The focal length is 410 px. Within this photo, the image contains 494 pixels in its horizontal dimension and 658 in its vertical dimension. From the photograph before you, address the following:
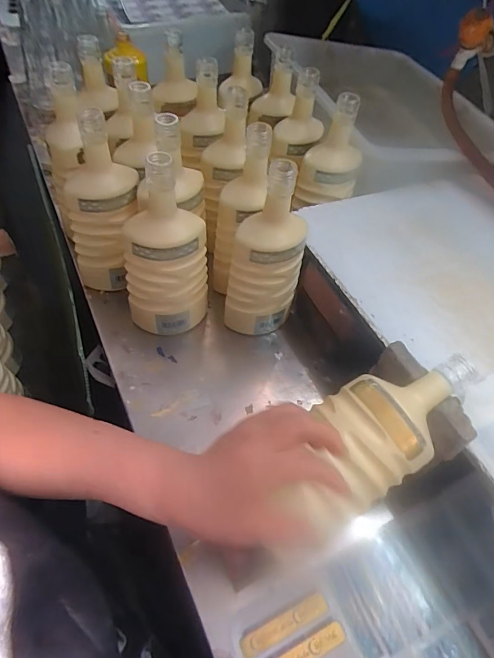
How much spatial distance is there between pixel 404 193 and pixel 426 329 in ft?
0.802

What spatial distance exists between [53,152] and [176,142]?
0.185 metres

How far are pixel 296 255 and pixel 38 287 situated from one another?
0.950m

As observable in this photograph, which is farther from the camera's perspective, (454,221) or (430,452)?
(454,221)

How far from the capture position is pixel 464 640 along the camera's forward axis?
1.353 ft

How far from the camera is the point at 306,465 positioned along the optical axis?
0.305 meters

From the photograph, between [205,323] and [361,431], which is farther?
[205,323]

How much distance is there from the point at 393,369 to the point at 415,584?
227 mm

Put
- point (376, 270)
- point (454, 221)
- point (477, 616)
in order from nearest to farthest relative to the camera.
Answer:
point (477, 616), point (376, 270), point (454, 221)

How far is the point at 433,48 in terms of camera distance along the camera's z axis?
110.8 centimetres

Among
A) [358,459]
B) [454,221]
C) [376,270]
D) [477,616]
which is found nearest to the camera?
[358,459]

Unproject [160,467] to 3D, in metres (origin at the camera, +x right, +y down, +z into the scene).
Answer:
(-0.070, 0.112, 0.332)

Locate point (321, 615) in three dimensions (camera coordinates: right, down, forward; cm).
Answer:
(7.4, 28.4, 40.7)

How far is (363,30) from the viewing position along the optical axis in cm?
105.3

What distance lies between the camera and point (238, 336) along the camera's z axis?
2.004 ft

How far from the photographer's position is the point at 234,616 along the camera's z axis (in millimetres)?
407

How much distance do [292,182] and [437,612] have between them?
47.1cm

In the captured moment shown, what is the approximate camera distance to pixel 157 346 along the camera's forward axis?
577 millimetres

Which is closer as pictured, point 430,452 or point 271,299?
point 430,452

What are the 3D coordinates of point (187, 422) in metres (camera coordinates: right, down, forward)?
(-0.075, 0.118, 0.520)

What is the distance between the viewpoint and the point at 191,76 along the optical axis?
619mm

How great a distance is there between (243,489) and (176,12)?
95.6 cm

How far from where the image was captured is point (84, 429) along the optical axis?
14.42 inches
